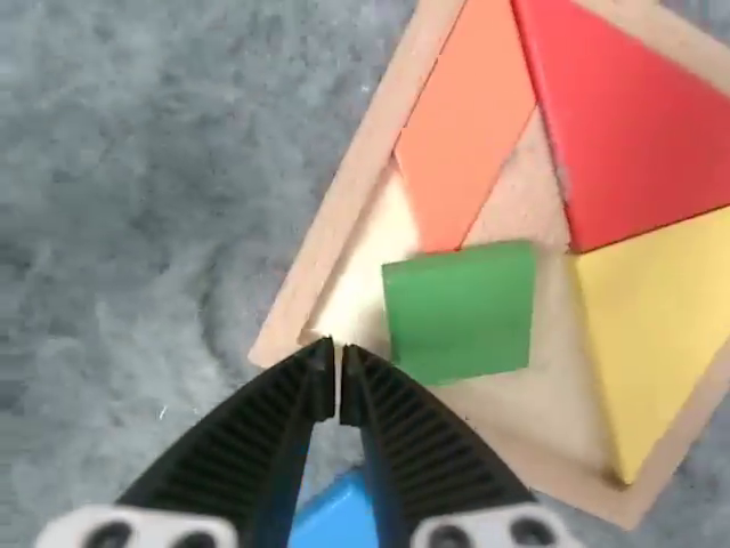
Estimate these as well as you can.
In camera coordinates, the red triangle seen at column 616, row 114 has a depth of 12.9 centimeters.
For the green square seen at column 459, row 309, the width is 3.8 centimeters.
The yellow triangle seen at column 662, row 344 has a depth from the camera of 14.1 centimeters.
